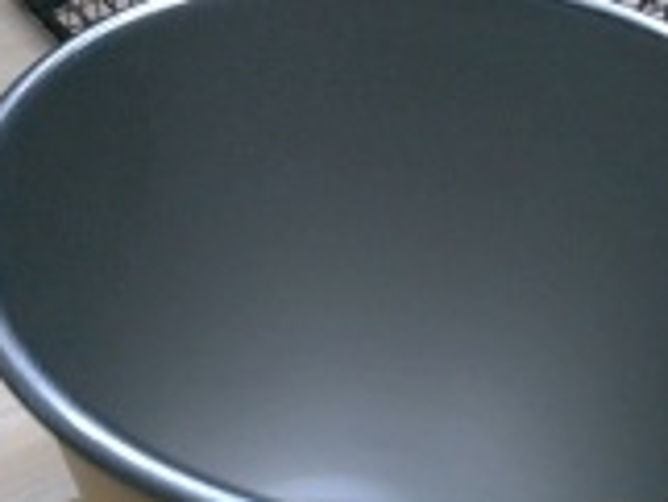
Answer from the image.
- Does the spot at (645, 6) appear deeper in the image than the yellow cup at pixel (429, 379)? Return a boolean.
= true
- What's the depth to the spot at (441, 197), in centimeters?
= 13.3
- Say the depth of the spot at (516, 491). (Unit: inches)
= 5.2
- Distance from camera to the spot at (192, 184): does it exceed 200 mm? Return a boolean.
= false
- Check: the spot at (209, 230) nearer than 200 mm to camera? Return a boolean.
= true
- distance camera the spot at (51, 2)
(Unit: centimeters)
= 34.2
